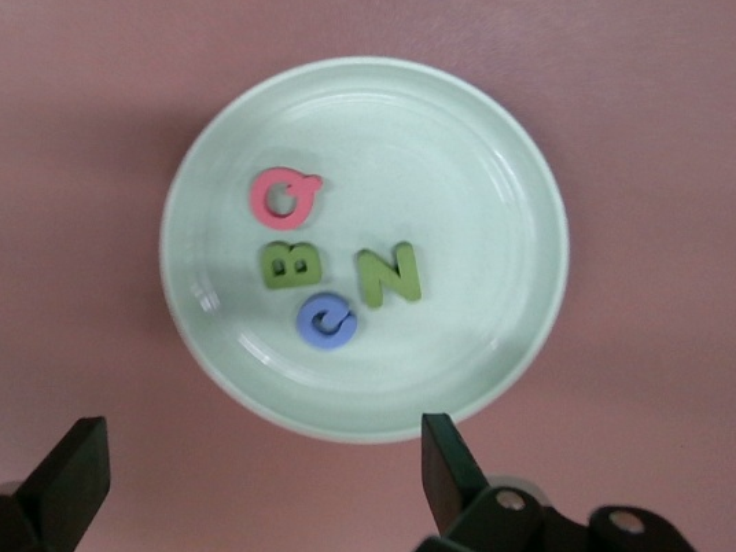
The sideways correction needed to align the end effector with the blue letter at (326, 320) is 2.6 centimeters right.
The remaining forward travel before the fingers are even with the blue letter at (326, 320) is 12.3 centimeters.
